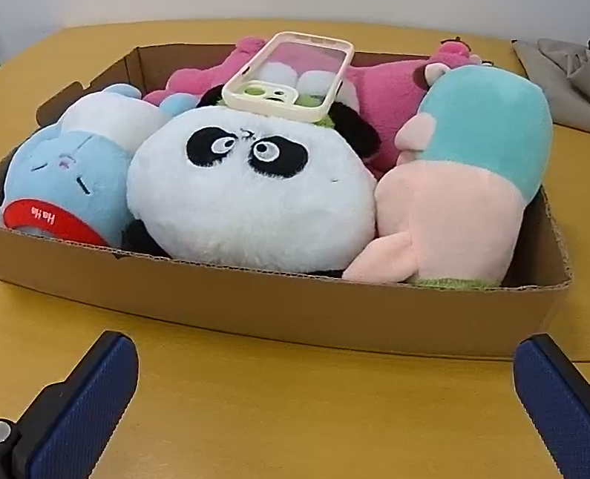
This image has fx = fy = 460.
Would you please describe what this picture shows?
A shallow cardboard box on a yellowish wooden table holds several plush toys, including a black-and-white panda, with a cream-rimmed clear phone case resting on top.
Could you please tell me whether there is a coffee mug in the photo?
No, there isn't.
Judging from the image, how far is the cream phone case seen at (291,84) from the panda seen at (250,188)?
approx. 12.6 cm
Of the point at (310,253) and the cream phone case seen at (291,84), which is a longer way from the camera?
the cream phone case seen at (291,84)
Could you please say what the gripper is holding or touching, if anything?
The gripper is open and isn't holding or touching anything.
